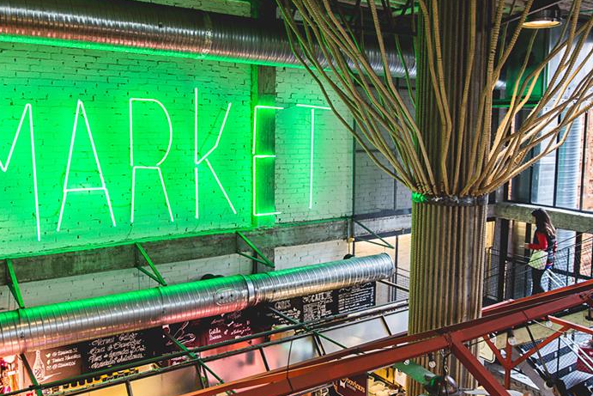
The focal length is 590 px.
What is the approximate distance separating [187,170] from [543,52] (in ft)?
20.4

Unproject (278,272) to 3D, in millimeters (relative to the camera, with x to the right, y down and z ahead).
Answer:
(-254, 1077, 8563)

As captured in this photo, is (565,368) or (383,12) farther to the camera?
(565,368)

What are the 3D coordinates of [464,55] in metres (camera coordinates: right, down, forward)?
(1.11, -0.94, 3.81)

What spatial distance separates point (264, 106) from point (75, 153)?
9.01 feet

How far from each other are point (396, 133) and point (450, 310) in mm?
1268

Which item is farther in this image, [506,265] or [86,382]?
[506,265]

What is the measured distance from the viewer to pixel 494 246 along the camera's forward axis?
493 inches

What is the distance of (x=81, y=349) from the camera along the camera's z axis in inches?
306

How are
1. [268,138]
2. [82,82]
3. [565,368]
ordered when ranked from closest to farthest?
[82,82]
[268,138]
[565,368]

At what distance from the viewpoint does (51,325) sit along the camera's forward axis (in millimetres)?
6735

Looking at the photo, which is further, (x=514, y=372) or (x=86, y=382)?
(x=514, y=372)

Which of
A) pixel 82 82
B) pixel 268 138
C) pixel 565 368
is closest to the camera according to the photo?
pixel 82 82

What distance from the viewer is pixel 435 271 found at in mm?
4025

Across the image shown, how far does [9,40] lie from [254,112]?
3.58m

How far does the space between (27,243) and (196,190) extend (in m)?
2.27

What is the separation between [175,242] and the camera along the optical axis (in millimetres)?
8386

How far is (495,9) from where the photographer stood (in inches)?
171

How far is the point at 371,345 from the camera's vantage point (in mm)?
2783

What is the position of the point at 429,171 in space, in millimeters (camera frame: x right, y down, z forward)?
(882, -176, 3850)

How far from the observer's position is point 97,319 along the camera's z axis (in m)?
7.01

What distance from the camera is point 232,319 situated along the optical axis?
345 inches

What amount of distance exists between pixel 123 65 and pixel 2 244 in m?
2.65
